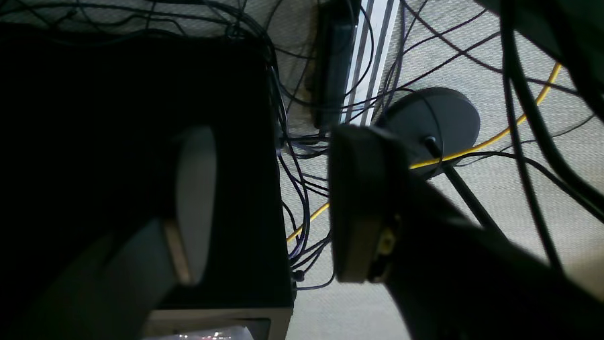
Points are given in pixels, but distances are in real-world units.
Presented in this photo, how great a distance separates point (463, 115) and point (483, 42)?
12.6cm

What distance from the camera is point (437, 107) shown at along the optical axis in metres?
0.65

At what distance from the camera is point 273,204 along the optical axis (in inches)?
12.92

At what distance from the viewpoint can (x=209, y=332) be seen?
280 mm

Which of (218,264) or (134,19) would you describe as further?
(134,19)

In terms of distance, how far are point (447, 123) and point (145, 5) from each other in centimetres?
53.4

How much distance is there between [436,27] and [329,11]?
6.94 inches

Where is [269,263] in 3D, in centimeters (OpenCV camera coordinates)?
(-2.6, 7.4, 28.9)

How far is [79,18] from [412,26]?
1.630 ft

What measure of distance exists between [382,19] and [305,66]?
0.14 m

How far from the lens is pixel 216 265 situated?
0.921 feet

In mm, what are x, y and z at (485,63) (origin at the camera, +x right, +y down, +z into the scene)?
(304, -177, 625)

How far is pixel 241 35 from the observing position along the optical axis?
1.805 feet

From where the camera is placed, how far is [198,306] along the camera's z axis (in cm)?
25.9

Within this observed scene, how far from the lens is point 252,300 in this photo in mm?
267

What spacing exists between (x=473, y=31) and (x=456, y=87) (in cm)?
9.6

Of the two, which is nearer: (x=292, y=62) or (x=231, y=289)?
(x=231, y=289)

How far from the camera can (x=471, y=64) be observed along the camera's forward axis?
2.067 ft

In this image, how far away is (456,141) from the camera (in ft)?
2.27

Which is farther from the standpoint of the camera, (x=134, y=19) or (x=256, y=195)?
(x=134, y=19)

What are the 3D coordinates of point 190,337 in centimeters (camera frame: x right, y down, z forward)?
(-8.8, 13.2, 28.1)
